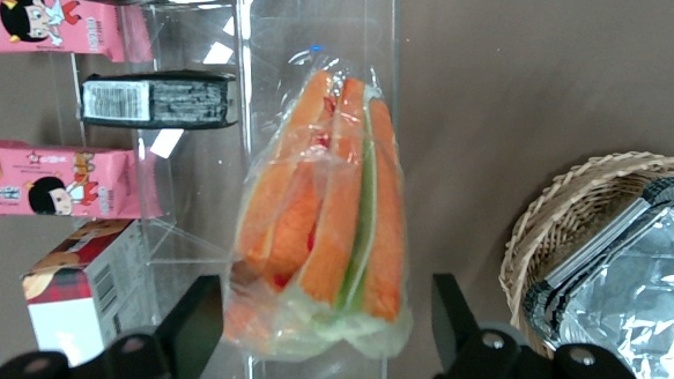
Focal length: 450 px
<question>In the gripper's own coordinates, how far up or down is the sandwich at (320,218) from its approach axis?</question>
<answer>2.8 centimeters up</answer>
